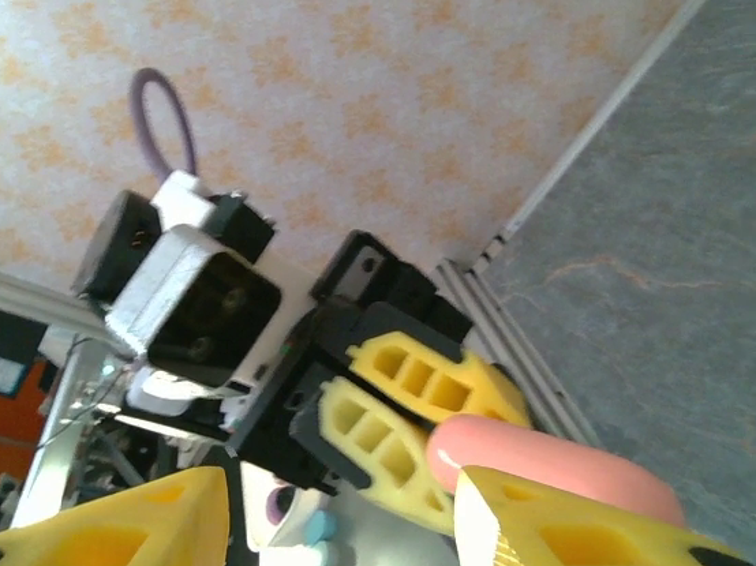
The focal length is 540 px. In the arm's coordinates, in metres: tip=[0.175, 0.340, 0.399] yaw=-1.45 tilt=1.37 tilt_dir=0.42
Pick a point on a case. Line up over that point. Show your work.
Case: at (553, 469)
Where the gripper would land: right of the image
Gap right in the image ≈ 0.011 m (as if seen from straight overhead; perspective puts the point's pixel left of the landing spot)
Gap up in the image ≈ 0.012 m
Image right, in the arm's axes = (cos(yaw), sin(yaw)) = (cos(-1.45), sin(-1.45)) = (0.121, -0.993)
Image up, in the arm's axes = (-sin(yaw), cos(yaw)) = (0.993, 0.121)
Move = gap right · image right + gap up · image up = 0.011 · (0.121, -0.993) + 0.012 · (0.993, 0.121) = (0.013, -0.009) m
Target = tip + move = (0.175, 0.340) + (0.013, -0.009) = (0.188, 0.331) m
Distance to move = √(0.013² + (-0.009)²) = 0.016 m
Lined up before moving (within 0.02 m)? 0.016 < 0.02, so yes
